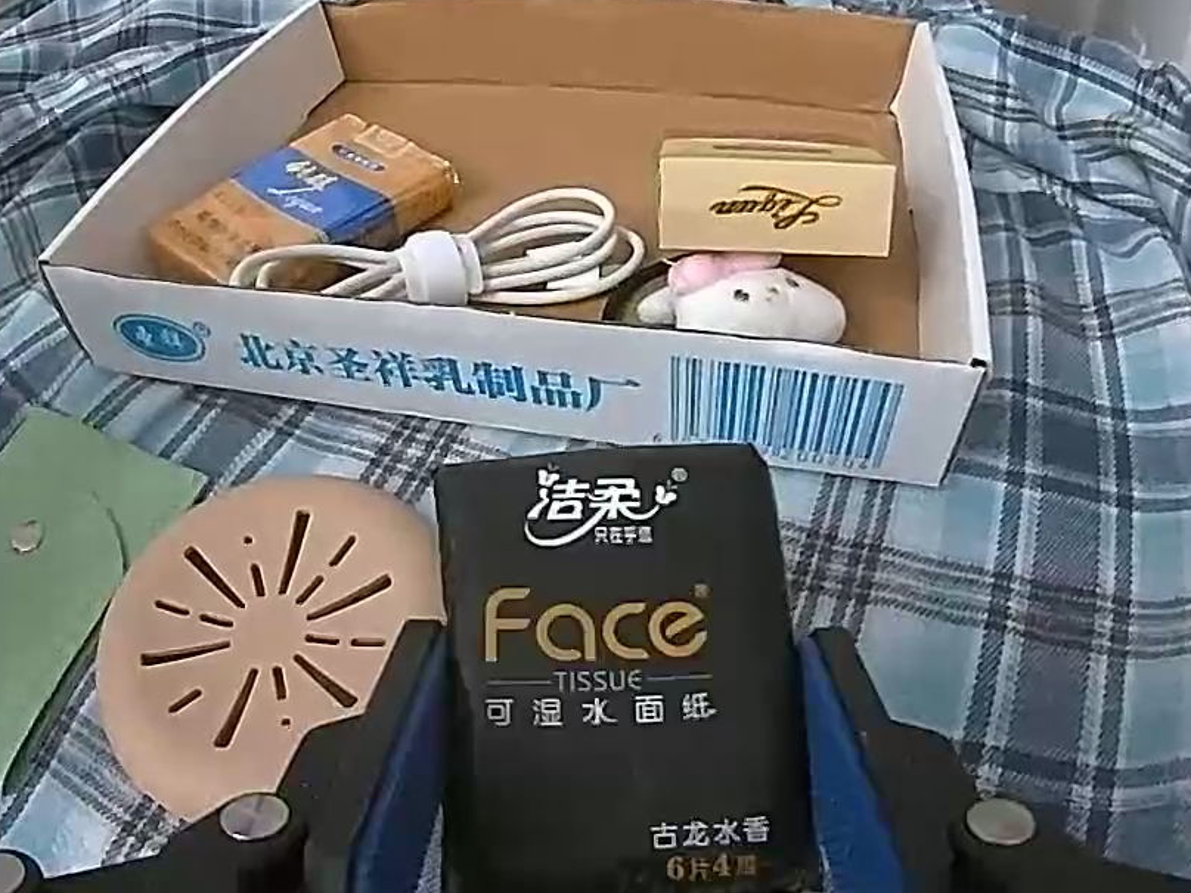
<question>A rangefinder aimed at the black Face tissue pack at (620,685) accidentally measured the little plush toy at (746,300) instead. Is the resulting reading for the black Face tissue pack at (620,685) too high or too low?
Options: too high | too low</question>
<answer>too high</answer>
<question>If someone looks at a mirrored copy of this photo, which side, left or right, should they search for the blue plaid cloth at (1181,521)?
Options: left | right</question>
<answer>left</answer>
<question>If this image were displayed normally, would the part of the blue plaid cloth at (1181,521) show up on the left or right half?
Options: left | right</question>
<answer>right</answer>
<question>With only the camera's flash as light, would the black Face tissue pack at (620,685) receive less flash light than the little plush toy at (746,300)?
Options: no | yes</question>
<answer>no</answer>
<question>Which is nearer to bumping into the bottom border of the picture: the small wooden block at (775,197) or the black Face tissue pack at (620,685)?
Options: the small wooden block | the black Face tissue pack</question>
<answer>the black Face tissue pack</answer>
